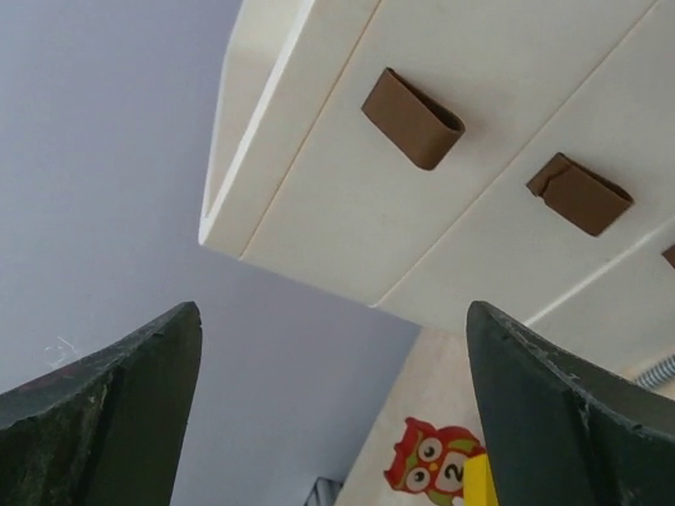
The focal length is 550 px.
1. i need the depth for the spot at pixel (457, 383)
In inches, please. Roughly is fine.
about 19 in
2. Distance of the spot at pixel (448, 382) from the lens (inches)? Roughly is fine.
about 20 in
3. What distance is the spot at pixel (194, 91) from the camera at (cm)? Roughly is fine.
about 53 cm
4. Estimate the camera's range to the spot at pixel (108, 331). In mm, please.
about 589 mm
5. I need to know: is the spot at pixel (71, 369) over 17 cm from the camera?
no
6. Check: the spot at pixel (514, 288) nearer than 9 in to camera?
no
